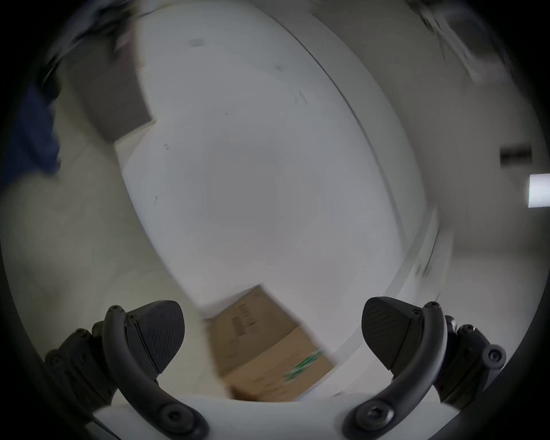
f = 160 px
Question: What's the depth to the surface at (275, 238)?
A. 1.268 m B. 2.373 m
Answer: A. 1.268 m

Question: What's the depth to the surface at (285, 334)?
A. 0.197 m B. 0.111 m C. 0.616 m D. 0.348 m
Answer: C. 0.616 m

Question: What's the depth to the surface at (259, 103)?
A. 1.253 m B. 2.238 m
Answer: A. 1.253 m

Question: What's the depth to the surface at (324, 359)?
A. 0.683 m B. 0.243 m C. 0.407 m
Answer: A. 0.683 m

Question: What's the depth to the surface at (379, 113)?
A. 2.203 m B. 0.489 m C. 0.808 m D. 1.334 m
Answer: A. 2.203 m

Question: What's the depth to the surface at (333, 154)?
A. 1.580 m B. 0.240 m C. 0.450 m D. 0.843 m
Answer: A. 1.580 m

